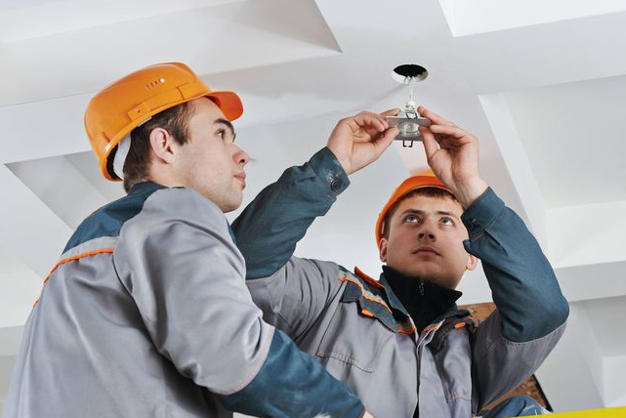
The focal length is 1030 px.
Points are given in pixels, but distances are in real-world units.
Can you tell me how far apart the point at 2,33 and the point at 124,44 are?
0.50 meters

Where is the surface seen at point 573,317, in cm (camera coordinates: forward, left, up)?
(533, -135, -56)

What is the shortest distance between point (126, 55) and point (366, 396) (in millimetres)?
1534

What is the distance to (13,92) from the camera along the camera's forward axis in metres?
3.47

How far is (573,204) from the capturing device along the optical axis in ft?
15.1

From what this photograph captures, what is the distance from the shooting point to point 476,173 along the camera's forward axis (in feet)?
8.90

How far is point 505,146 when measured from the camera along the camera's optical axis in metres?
3.83

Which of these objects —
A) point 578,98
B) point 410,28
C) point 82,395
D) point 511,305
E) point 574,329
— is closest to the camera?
point 82,395

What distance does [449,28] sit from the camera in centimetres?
310

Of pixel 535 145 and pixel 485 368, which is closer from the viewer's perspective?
pixel 485 368

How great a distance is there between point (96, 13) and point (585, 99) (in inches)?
72.5

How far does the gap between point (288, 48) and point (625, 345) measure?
345 centimetres

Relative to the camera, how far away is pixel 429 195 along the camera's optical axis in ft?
10.5

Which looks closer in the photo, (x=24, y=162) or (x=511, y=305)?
(x=511, y=305)

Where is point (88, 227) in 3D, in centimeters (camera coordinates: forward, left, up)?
(206, 45, -4)

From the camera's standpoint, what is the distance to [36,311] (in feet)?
6.63

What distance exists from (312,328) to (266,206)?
342 mm

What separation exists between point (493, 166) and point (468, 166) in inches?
45.6

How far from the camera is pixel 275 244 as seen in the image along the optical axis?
8.41ft

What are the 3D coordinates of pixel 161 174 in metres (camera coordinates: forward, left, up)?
(2.38, 0.35, 0.08)

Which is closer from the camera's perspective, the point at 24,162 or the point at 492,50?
the point at 492,50

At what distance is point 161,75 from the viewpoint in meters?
2.68

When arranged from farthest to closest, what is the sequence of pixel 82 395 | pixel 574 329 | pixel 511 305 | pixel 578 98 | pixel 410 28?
1. pixel 574 329
2. pixel 578 98
3. pixel 410 28
4. pixel 511 305
5. pixel 82 395
